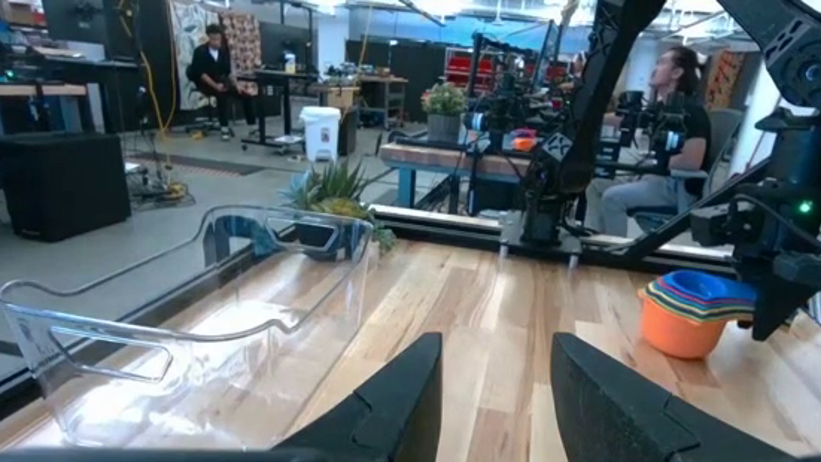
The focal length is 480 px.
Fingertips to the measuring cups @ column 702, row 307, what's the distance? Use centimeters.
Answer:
43.9 centimeters.
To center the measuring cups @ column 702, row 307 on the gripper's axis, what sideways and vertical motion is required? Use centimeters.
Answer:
23.2 centimeters right, then 14.2 centimeters down.
